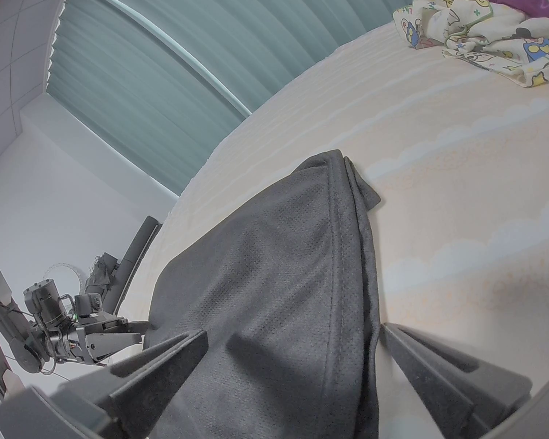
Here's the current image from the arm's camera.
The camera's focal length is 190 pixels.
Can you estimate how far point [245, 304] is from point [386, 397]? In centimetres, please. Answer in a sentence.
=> Point [386, 397] and point [245, 304] are 9.2 cm apart.
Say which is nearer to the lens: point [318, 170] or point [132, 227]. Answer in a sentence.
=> Between point [318, 170] and point [132, 227], the one more in the foreground is point [318, 170].
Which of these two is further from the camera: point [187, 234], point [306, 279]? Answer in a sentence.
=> Of point [187, 234] and point [306, 279], the one farther from the camera is point [187, 234].
